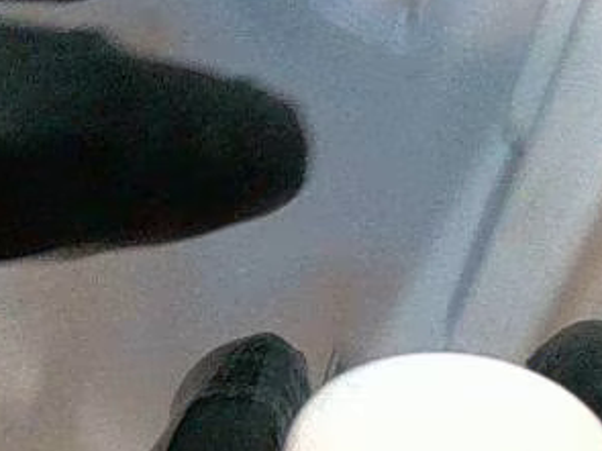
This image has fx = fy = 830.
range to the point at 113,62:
0.09 m.
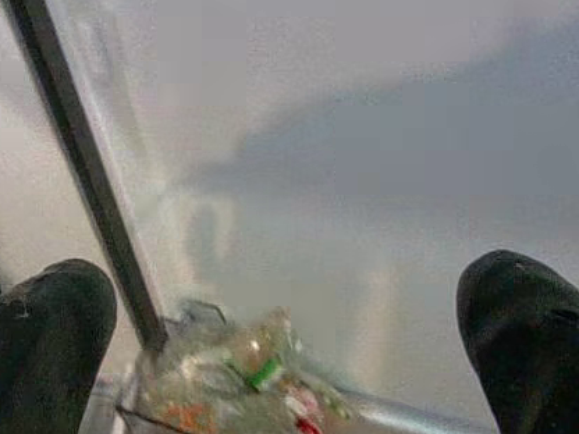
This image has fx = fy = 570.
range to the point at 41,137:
0.39 m.
